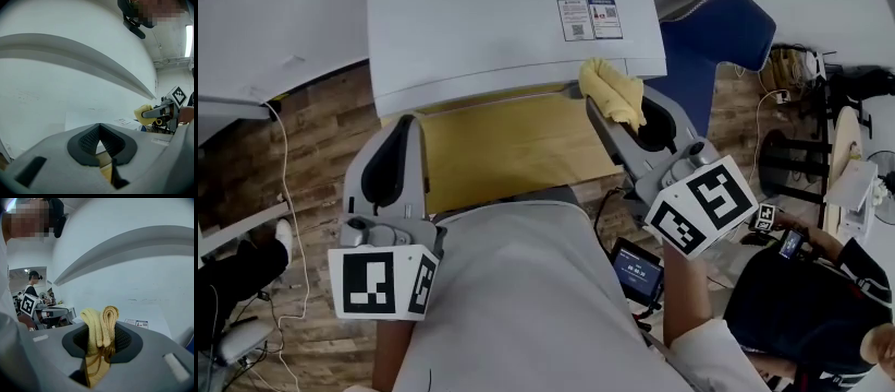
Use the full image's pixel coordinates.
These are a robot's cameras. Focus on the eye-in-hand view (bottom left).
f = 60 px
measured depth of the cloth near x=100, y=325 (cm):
8.1
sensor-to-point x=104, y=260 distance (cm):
54.8
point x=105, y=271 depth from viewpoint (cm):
57.4
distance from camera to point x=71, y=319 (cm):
158.7
